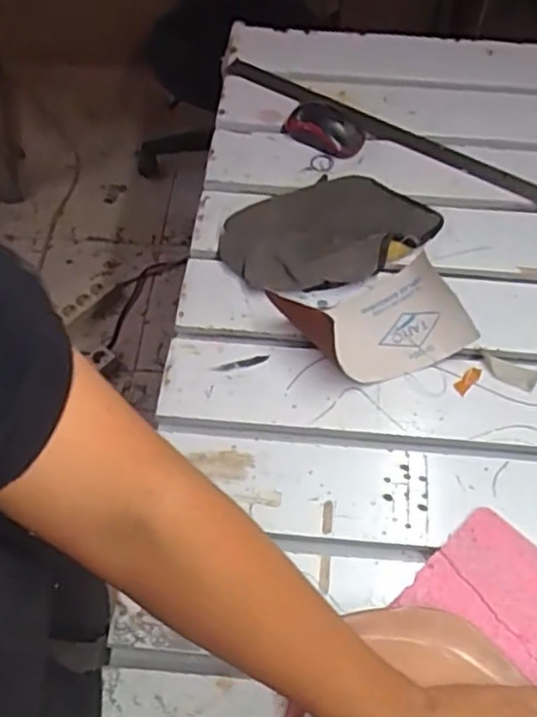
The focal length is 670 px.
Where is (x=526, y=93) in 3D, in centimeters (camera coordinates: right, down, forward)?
(32.8, -33.5, 85.6)

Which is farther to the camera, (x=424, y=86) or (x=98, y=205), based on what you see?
(x=98, y=205)

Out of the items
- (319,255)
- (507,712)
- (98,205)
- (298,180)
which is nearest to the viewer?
(507,712)

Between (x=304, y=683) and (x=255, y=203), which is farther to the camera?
(x=255, y=203)

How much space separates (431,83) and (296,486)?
0.57m

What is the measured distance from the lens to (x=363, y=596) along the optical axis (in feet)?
1.77

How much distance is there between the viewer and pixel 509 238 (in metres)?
0.74

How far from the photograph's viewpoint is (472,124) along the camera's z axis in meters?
0.82

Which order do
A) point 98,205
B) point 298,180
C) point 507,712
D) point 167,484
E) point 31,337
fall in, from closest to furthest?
point 31,337, point 167,484, point 507,712, point 298,180, point 98,205

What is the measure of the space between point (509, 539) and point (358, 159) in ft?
1.52

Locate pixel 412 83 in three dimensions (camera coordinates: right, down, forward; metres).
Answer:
(0.186, -0.350, 0.871)

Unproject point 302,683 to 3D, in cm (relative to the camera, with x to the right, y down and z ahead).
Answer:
(2.0, 18.6, 37.3)

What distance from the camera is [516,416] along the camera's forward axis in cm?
62.6

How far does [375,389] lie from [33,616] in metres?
0.38

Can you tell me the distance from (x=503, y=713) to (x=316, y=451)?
26.7 cm

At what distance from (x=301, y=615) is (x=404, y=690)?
9.7 centimetres

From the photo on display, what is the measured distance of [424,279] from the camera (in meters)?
0.67

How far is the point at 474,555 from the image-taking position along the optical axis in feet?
1.80

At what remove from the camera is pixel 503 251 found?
72.9 cm

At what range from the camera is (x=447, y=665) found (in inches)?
18.22

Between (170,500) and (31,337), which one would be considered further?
(170,500)

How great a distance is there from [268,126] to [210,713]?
0.65m

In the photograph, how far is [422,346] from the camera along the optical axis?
660 mm
